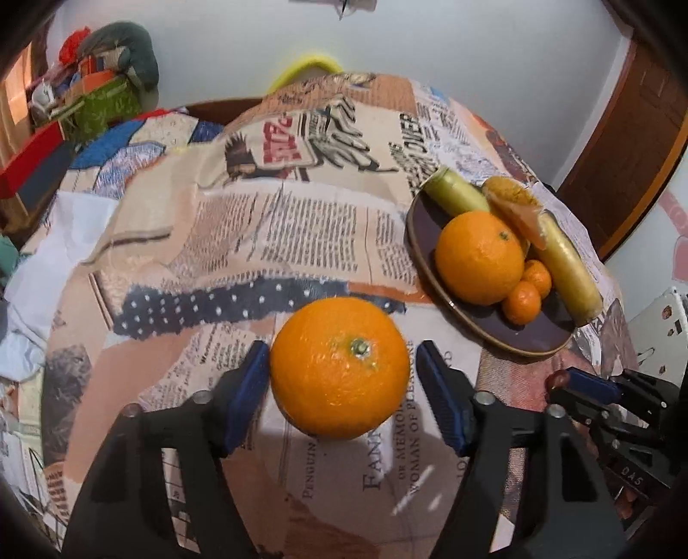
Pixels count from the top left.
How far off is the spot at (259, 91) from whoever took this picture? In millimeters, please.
1086
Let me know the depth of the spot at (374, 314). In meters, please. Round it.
0.11
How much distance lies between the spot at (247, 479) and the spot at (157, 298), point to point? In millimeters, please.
131
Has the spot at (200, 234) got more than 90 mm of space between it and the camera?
Yes.
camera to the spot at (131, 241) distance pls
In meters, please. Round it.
0.18
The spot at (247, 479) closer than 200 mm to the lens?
Yes.
